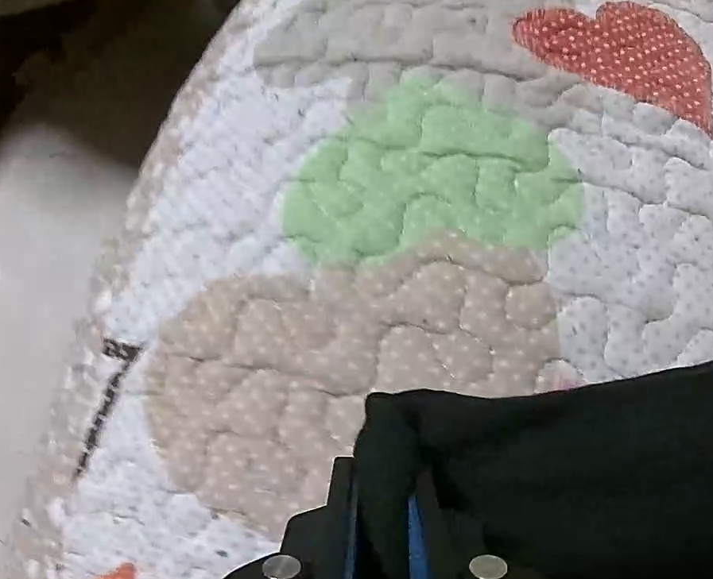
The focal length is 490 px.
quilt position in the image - (420, 193)
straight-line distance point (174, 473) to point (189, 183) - 11.4 centimeters.
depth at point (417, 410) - 12.8 centimeters.
